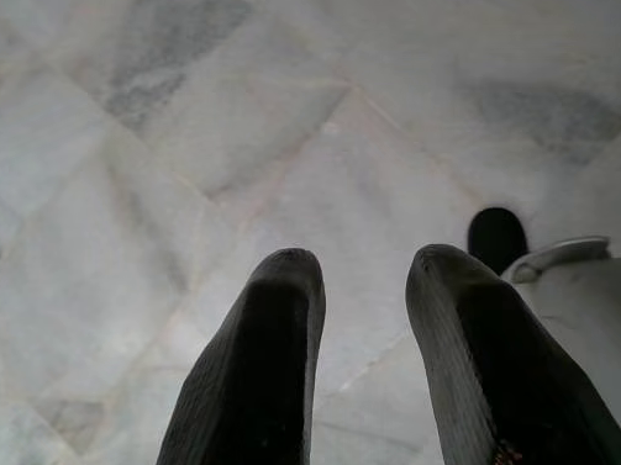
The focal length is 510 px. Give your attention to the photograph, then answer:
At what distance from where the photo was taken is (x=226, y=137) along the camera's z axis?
27.67 inches

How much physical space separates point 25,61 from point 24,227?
26.3 cm

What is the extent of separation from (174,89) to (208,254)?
23.9 centimetres

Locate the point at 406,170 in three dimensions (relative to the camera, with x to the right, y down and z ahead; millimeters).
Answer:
(123, -79, 642)

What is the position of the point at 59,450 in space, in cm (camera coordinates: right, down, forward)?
(-39.6, 34.6, 81.4)

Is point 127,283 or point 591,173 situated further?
point 127,283

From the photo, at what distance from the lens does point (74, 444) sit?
80.4 cm

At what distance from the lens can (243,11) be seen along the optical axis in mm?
687

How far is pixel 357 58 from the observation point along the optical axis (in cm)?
65.1

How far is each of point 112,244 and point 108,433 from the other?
29.0 centimetres

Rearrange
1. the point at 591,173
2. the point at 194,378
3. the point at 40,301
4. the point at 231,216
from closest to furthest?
the point at 194,378 → the point at 591,173 → the point at 231,216 → the point at 40,301

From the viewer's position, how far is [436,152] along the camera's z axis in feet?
2.074

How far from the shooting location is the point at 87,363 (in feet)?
2.587

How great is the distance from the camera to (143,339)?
2.483 feet

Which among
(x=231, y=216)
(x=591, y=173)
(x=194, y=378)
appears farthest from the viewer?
(x=231, y=216)

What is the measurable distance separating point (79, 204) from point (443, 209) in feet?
1.769

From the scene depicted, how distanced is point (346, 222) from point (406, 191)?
88mm

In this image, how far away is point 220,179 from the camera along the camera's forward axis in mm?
709

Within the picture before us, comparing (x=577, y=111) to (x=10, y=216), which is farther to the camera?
(x=10, y=216)

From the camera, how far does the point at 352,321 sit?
2.192 ft

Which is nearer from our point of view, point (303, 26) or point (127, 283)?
point (303, 26)

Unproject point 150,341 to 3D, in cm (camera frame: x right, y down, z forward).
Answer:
(-23.5, 16.0, 75.3)

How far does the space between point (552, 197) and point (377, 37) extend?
29.7 cm
